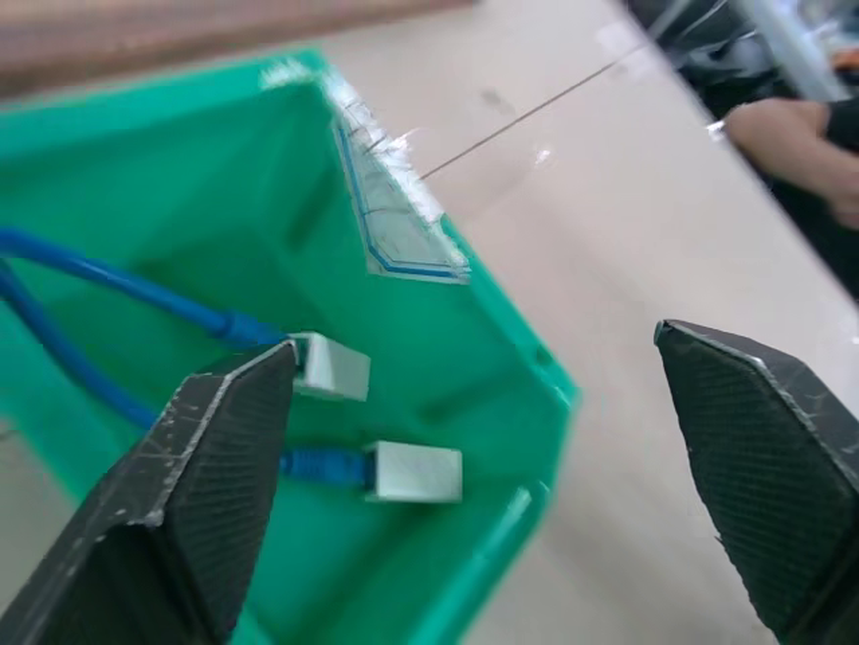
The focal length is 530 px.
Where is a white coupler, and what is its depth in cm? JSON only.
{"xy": [333, 366], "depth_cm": 19.3}
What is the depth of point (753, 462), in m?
0.07
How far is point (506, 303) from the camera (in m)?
0.17
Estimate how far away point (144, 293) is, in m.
0.13
